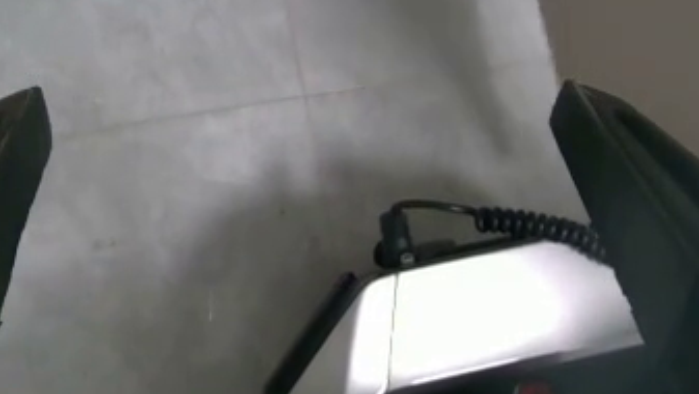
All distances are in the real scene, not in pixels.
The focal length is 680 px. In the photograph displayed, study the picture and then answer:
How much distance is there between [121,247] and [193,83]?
208 millimetres

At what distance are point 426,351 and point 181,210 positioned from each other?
1.110ft

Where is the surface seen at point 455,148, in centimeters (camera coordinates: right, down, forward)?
(12.4, -6.1, 84.5)

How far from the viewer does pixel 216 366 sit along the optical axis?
75.8cm

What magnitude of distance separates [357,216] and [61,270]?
0.343 m

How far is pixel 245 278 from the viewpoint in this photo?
0.774m

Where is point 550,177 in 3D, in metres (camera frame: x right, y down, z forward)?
(0.240, -0.026, 0.867)

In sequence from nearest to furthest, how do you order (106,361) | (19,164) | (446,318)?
(19,164), (446,318), (106,361)

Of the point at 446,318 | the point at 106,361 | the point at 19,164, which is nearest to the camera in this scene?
the point at 19,164

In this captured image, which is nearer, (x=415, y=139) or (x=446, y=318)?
(x=446, y=318)

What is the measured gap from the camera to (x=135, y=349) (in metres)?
0.740

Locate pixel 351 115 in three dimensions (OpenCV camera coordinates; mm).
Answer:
(0, -99, 819)

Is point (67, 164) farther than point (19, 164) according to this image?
Yes

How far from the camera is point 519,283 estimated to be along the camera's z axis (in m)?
0.584

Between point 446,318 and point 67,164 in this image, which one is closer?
point 446,318

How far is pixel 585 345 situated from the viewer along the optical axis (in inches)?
23.56

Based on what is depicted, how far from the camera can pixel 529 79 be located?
0.876 metres

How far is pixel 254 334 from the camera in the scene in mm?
771

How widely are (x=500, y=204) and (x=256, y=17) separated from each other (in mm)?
371

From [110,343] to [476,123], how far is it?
500mm

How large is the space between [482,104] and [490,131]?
1.36 inches

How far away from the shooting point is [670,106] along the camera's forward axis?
63.7 centimetres

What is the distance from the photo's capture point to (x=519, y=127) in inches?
34.10
